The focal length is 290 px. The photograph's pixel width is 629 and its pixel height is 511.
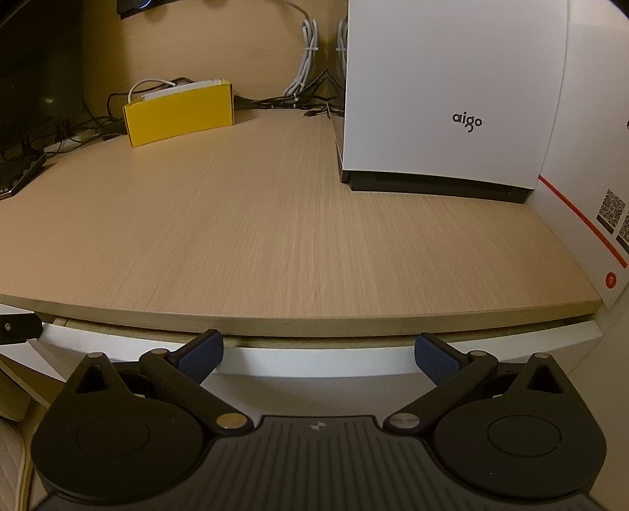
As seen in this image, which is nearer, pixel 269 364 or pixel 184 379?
pixel 184 379

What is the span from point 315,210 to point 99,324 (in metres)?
0.165

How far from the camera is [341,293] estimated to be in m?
0.150

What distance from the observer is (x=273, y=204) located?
22.0 cm

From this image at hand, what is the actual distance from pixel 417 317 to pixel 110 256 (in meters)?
0.184

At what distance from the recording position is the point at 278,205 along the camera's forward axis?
8.61 inches

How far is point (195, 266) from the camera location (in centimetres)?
15.0

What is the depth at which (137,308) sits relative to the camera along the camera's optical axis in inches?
4.79

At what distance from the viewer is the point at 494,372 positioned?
0.243 feet

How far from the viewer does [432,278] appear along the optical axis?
0.516ft

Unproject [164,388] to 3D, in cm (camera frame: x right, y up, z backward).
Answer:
(-4.1, -3.2, -6.5)

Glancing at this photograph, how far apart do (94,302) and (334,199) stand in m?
0.183

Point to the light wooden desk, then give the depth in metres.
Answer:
(274,236), 0.188 metres

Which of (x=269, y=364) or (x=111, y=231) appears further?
(x=111, y=231)

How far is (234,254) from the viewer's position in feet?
0.558

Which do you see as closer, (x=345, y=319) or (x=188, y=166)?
(x=345, y=319)

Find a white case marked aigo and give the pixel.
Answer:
(444, 98)

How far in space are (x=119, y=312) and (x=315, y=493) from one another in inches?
5.23

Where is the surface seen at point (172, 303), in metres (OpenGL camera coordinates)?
(-0.070, -0.016, -0.126)
